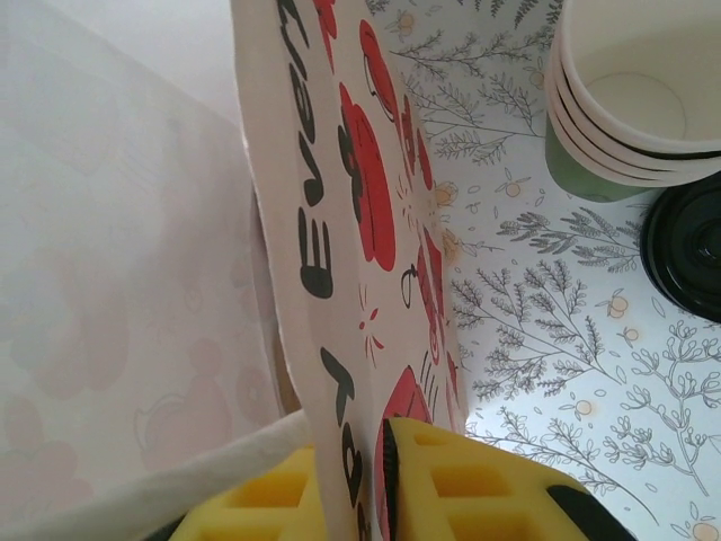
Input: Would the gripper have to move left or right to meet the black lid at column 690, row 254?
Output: I'm going with right.
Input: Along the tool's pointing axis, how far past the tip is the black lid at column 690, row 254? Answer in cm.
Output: It's 15.9 cm.
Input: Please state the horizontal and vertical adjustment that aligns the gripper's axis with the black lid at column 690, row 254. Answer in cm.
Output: Move the gripper 18.7 cm to the right and 2.6 cm down.
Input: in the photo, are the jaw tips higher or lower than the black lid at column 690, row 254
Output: In the photo, the jaw tips appear lower than the black lid at column 690, row 254.
